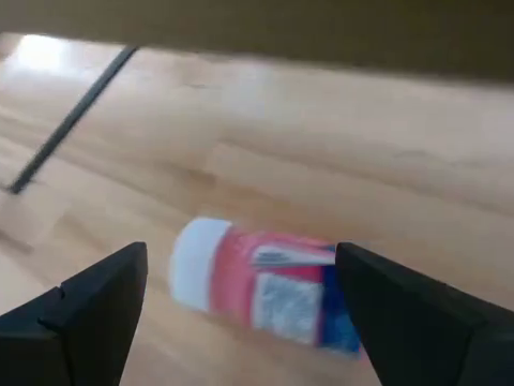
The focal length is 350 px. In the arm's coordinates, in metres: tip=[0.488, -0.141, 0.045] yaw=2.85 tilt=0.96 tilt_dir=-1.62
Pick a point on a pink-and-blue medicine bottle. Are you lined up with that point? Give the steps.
Pink-and-blue medicine bottle: at (271, 290)
Spot straight below the gripper: (257, 271)
Gap right in the picture ~ 0.004 m
Gap up in the picture ~ -0.006 m
Picture right, in the arm's axes = (cos(yaw), sin(yaw)) = (cos(2.85), sin(2.85)) = (-0.958, 0.287)
Picture up, in the arm's axes = (-sin(yaw), cos(yaw)) = (-0.287, -0.958)
Move = gap right * picture right + gap up * picture up = 0.004 * (-0.958, 0.287) + (-0.006) * (-0.287, -0.958) = (-0.002, 0.007) m
Target = tip + move = (0.488, -0.141) + (-0.002, 0.007) = (0.486, -0.134) m
Distance to move = sqrt((-0.002)**2 + 0.007**2) = 0.007 m
Lined up (within 0.02 m)? 0.007 < 0.02, so yes
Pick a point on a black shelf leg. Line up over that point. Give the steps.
Black shelf leg: at (71, 119)
Spot straight below the gripper: (257, 271)
Gap right in the picture ~ -0.135 m
Gap up in the picture ~ 0.141 m
Picture right, in the arm's axes = (cos(yaw), sin(yaw)) = (cos(2.85), sin(2.85)) = (-0.958, 0.287)
Picture up, in the arm's axes = (-sin(yaw), cos(yaw)) = (-0.287, -0.958)
Move = gap right * picture right + gap up * picture up = -0.135 * (-0.958, 0.287) + 0.141 * (-0.287, -0.958) = (0.089, -0.174) m
Target = tip + move = (0.488, -0.141) + (0.089, -0.174) = (0.577, -0.315) m
Distance to move = sqrt(0.089**2 + (-0.174)**2) = 0.195 m
Lined up before the move (within 0.02 m)? 0.195 >= 0.02, so no
